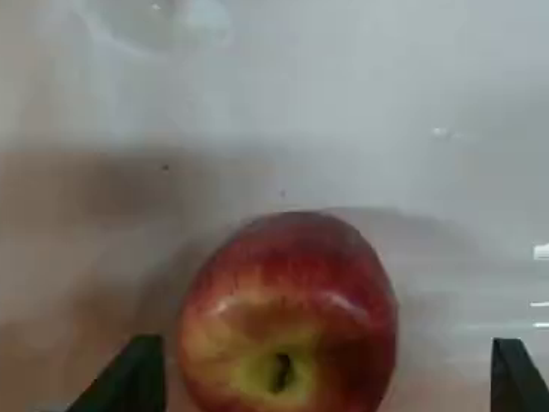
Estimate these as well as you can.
Input: What's the left-right separation from the fingertips to the apple? (Unit: centimetres)
Output: 1.4 to the left
Input: How much reach is still needed along the approach axis to get level with the apple? (Unit: centimetres)
Output: 1.7
